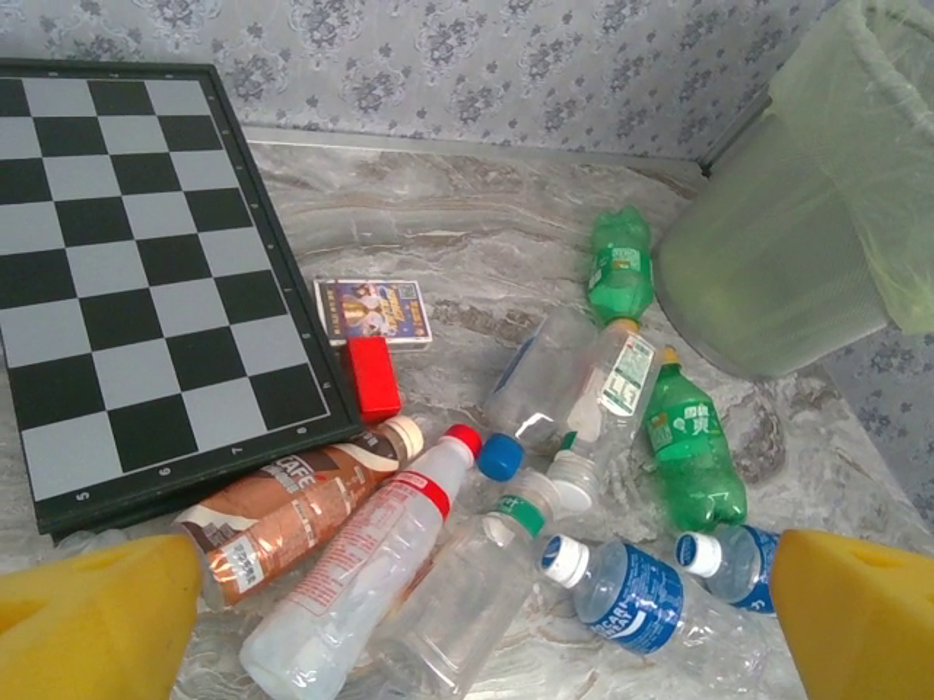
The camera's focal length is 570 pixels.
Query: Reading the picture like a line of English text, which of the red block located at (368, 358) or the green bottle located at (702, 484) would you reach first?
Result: the red block
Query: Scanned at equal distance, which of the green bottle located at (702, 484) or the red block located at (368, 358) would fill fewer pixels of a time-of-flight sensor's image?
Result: the red block
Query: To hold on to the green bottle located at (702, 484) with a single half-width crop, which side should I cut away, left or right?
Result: left
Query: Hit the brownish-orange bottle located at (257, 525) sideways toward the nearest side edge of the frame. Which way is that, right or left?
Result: left
